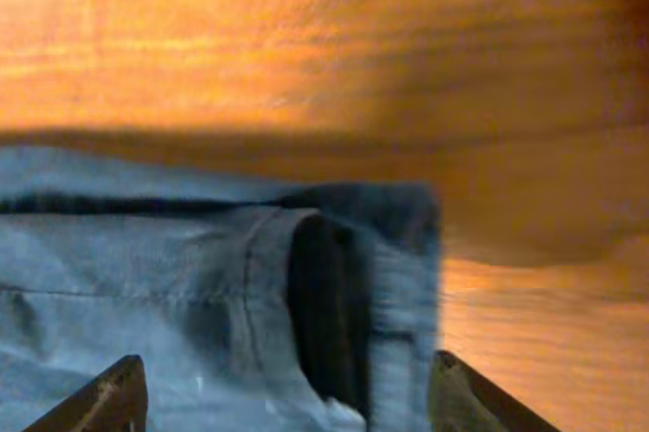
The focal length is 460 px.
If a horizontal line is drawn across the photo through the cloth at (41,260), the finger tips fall below it.
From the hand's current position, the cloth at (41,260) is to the left.
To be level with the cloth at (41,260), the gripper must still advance 3.1 inches.
